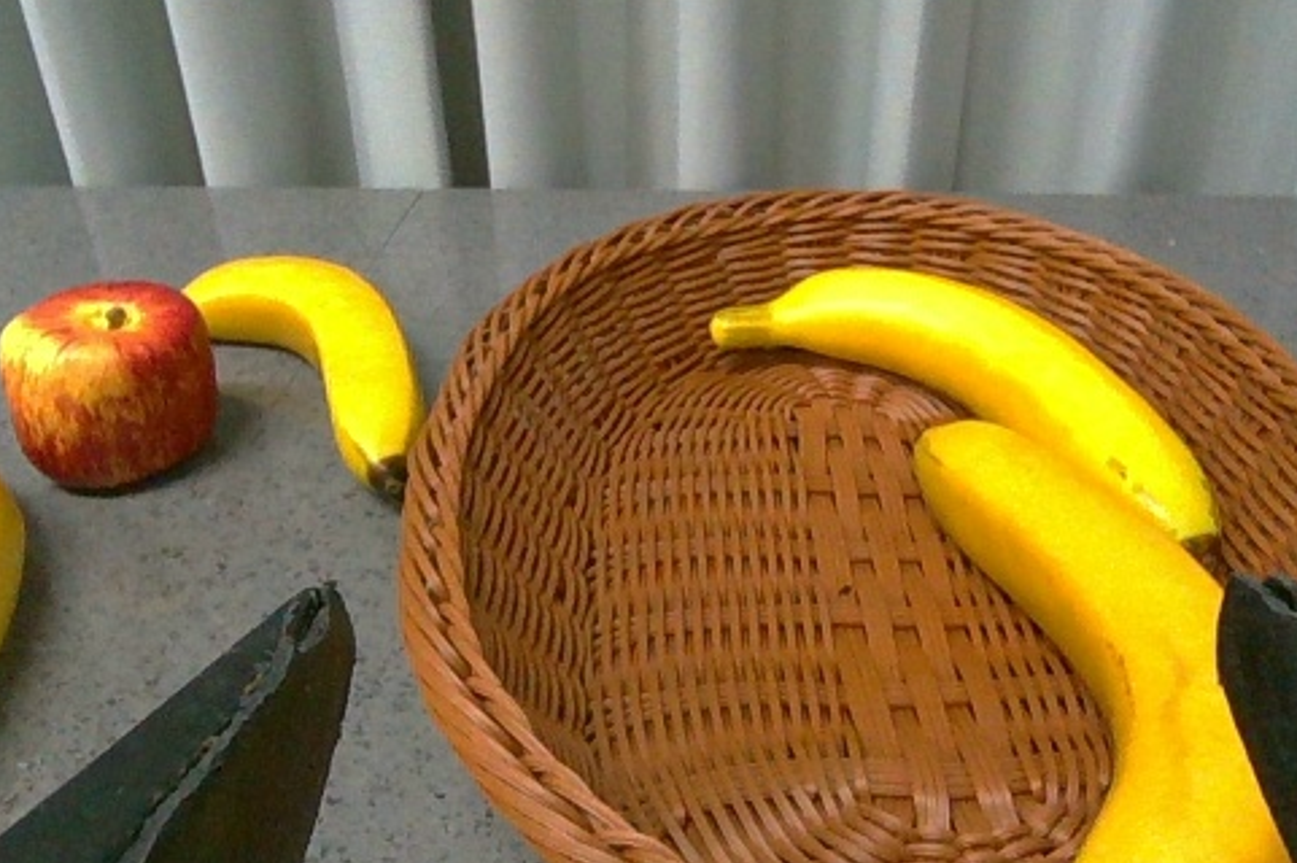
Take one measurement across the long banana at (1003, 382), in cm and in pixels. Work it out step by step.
Real size ~ 15.8 cm
Opposite edges: (792, 292), (1201, 467)
Size in pixels = sqrt((1201 - 792)**2 + (467 - 292)**2) = 445 px
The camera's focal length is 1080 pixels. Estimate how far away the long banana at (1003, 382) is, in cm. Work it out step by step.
Depth = focal length * real size / size in pixels = 1080 * 15.8 / 445 = 38.3 cm
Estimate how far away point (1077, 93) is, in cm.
63.7
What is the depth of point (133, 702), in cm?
29.6
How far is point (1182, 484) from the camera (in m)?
0.308
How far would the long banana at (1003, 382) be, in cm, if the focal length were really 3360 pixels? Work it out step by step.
Depth = focal length * real size / size in pixels = 3360 * 15.8 / 445 = 119.3 cm
